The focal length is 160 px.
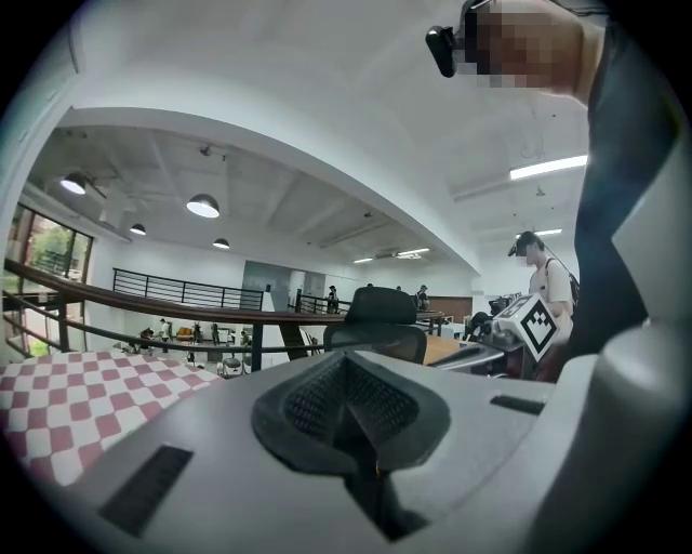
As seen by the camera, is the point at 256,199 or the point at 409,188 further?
the point at 256,199

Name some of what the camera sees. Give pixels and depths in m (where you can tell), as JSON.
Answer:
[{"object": "checked table", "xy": [64, 394]}, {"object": "black office chair", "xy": [380, 319], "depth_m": 0.773}]

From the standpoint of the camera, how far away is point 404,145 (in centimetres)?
203.0

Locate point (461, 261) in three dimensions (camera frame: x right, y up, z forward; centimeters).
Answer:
(273.4, 25.6, 332.9)

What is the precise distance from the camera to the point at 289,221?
5500mm

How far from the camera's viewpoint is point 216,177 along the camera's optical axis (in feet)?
9.883

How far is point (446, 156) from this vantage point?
2.221 meters

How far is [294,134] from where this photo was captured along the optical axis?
3.308ft

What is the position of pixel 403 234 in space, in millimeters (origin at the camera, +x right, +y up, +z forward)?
(2064, 1318, 5371)

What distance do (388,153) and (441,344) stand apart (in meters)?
2.261

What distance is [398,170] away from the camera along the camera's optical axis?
1829mm

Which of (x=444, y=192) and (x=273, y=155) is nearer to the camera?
(x=273, y=155)

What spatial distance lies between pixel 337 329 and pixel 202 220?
6619mm

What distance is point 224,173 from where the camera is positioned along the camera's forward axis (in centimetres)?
293.7

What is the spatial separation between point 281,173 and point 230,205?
2416 millimetres

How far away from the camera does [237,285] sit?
558.2cm

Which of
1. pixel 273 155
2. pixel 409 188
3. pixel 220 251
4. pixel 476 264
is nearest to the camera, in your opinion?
pixel 273 155

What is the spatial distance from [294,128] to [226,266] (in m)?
5.977
